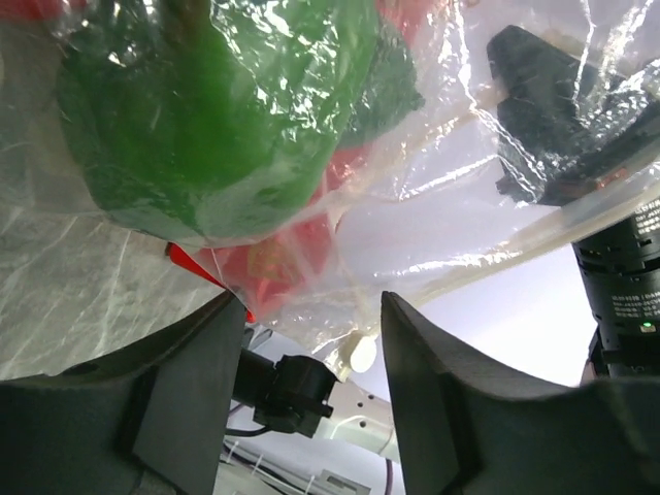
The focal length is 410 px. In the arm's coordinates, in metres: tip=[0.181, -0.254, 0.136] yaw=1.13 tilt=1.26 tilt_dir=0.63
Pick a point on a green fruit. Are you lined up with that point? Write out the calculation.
Green fruit: pixel (207, 110)
Where the gripper would land if it went straight down: (26, 186)
Offset right in the image ≈ 0.024 m
Offset up in the image ≈ 0.072 m
Image right, in the arm's axes = (cos(yaw), sin(yaw)) = (cos(1.13), sin(1.13)) = (0.427, 0.904)
Image up, in the arm's axes = (-sin(yaw), cos(yaw)) = (-0.904, 0.427)
Move = offset right × image right + offset up × image up = 0.024 × (0.427, 0.904) + 0.072 × (-0.904, 0.427) = (-0.055, 0.052) m
Target = tip + move = (0.181, -0.254) + (-0.055, 0.052) = (0.126, -0.202) m
Distance to move = √((-0.055)² + 0.052²) = 0.076 m
Lined up (within 0.02 m)? 0.076 ≥ 0.02, so no
